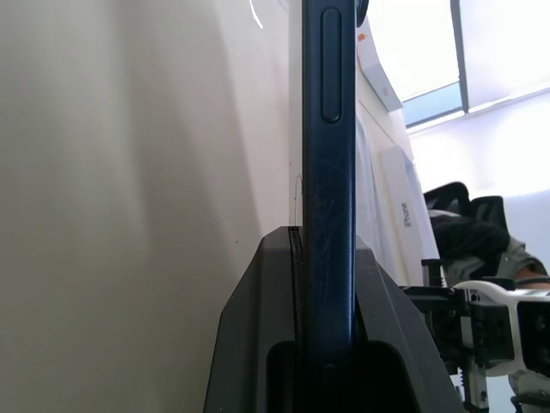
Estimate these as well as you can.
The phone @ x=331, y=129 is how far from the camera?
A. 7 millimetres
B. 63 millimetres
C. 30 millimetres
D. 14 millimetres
B. 63 millimetres
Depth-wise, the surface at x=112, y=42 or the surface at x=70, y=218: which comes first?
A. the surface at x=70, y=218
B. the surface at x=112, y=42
A. the surface at x=70, y=218
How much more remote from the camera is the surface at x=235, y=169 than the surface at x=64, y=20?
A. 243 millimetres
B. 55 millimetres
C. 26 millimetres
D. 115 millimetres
B. 55 millimetres
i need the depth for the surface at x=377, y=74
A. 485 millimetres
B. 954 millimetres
A. 485 millimetres
